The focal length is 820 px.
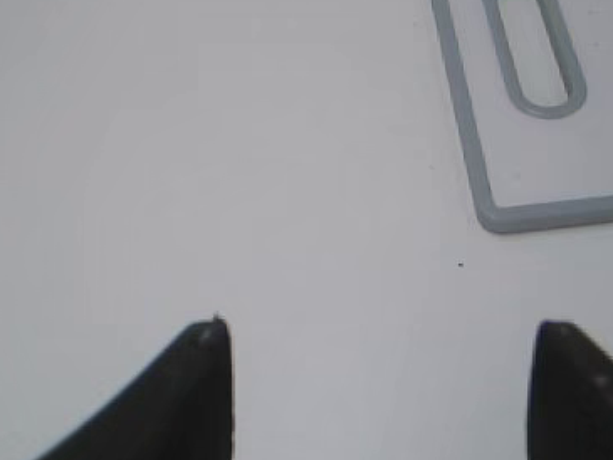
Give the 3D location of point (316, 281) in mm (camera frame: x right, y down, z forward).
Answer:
(5, 23, 376)

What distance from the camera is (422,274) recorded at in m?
0.371

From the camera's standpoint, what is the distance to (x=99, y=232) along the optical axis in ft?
1.328

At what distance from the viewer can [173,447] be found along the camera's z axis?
9.4 cm

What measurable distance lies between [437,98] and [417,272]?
10.4 centimetres

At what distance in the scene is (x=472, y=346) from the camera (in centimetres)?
35.1

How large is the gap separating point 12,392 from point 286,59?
21.4 centimetres

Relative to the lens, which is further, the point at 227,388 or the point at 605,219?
the point at 605,219

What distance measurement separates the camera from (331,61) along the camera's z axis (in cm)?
44.6

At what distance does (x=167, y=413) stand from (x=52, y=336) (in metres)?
0.303

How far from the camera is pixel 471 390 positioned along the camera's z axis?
1.118ft

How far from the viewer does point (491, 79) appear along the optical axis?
0.417 m

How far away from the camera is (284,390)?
0.352m

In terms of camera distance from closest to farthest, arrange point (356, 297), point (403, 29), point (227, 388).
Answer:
point (227, 388) → point (356, 297) → point (403, 29)

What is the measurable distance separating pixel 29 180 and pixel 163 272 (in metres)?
0.095

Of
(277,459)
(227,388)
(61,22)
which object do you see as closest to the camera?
(227,388)

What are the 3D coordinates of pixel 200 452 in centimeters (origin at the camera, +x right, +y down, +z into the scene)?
(-1.3, 2.7, 10.5)

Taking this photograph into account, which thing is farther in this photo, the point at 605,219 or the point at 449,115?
the point at 449,115

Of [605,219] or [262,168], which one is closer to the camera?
[605,219]

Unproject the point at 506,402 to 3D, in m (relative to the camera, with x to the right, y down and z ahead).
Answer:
(0.081, 0.070, 0.336)

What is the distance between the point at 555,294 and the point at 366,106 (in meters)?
0.138

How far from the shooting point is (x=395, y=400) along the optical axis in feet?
1.125

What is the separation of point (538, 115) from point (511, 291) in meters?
0.095
